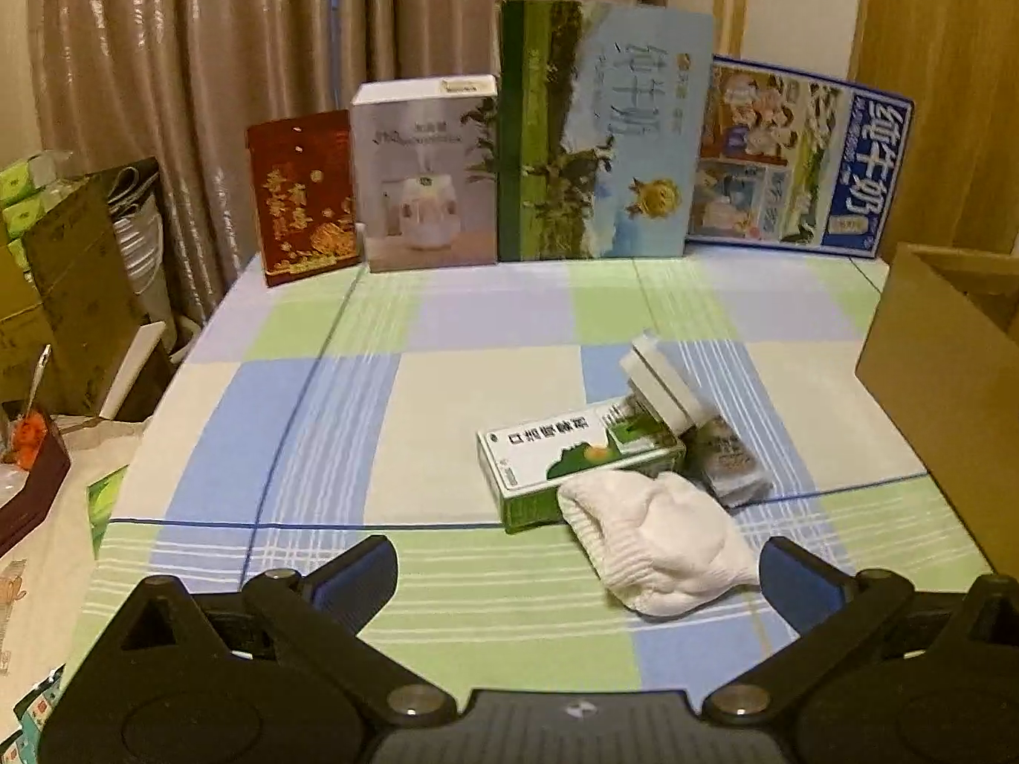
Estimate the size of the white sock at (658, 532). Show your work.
Actual size ≈ 8.4 cm
Endpoints: (622, 470), (702, 607)
Size in pixels = √((702 - 622)² + (607 - 470)²) = 159 px
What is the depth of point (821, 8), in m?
0.585
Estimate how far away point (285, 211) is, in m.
0.460
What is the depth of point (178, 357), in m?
1.161
